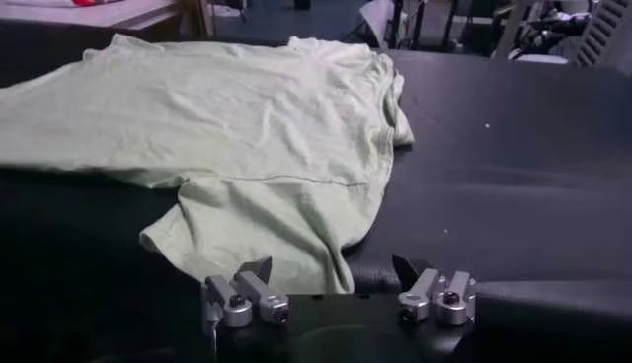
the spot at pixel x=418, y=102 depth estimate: 464 millimetres
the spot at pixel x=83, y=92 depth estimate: 441 millimetres
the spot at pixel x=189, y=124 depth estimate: 380 millimetres
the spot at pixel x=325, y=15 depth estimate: 4616 millimetres
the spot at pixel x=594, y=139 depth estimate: 397 millimetres
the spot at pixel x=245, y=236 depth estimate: 258 millimetres
